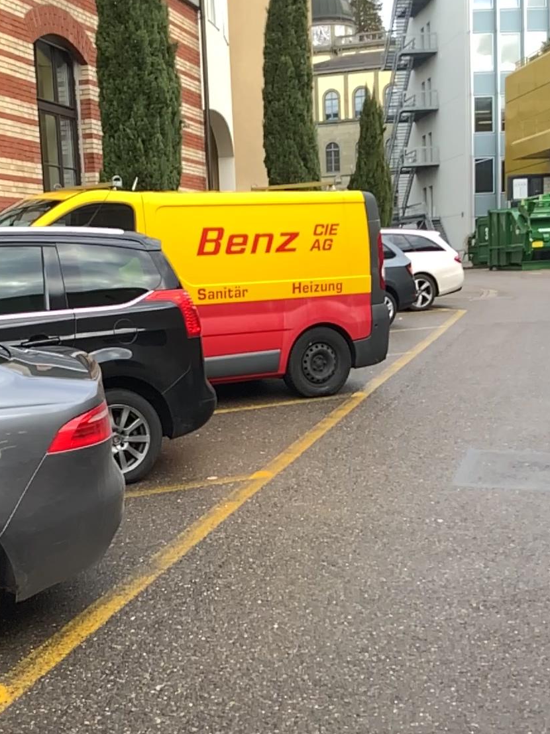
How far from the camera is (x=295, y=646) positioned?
3.96 meters

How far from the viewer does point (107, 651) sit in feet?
12.9

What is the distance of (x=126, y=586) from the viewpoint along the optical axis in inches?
182

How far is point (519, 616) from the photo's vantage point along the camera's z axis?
418 cm

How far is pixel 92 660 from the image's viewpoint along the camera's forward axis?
3.84 meters

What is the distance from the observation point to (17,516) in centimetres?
382
